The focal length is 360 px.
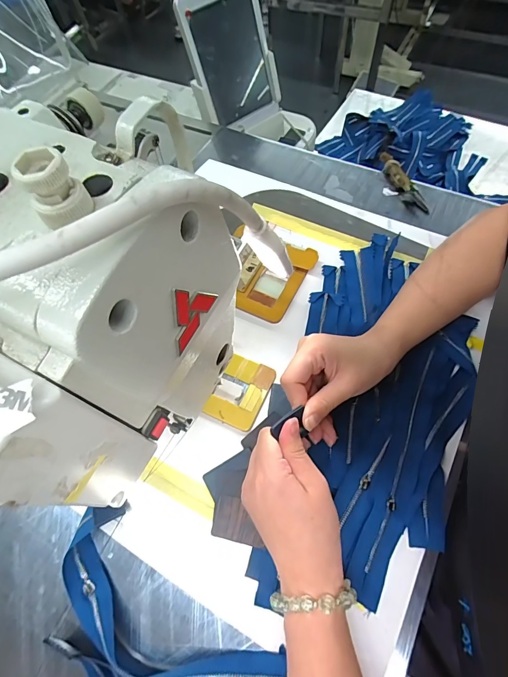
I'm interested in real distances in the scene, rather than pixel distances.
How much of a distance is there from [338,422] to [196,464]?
0.467 feet

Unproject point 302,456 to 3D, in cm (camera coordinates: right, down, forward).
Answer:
(3.7, 9.0, 27.4)

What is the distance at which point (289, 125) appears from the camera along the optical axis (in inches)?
28.99

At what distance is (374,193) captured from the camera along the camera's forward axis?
485mm

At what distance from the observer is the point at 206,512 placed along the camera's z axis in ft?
1.065

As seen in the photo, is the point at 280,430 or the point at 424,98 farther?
the point at 424,98

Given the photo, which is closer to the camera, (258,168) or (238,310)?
(238,310)

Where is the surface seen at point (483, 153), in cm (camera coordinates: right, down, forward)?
(56.3, -45.6, 88.0)

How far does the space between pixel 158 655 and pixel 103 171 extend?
0.351 m

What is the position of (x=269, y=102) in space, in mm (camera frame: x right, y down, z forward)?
(30, -463, 700)

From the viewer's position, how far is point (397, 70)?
1.983m

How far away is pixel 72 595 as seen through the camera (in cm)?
30.0

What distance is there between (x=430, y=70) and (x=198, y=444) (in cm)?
254.7

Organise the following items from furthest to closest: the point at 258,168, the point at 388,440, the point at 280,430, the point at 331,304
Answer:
the point at 258,168, the point at 331,304, the point at 388,440, the point at 280,430

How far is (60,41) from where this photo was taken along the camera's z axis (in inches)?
31.32

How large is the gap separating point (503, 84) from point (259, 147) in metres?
2.137

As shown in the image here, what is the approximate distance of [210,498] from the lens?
33.0cm

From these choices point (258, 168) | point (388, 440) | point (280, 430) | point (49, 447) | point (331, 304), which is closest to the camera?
point (49, 447)

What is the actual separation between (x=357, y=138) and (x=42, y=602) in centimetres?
107.7

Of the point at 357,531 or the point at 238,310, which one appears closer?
the point at 357,531

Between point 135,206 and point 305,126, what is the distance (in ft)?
2.481

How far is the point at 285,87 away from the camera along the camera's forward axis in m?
1.909

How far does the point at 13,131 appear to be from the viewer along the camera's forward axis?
16.3cm
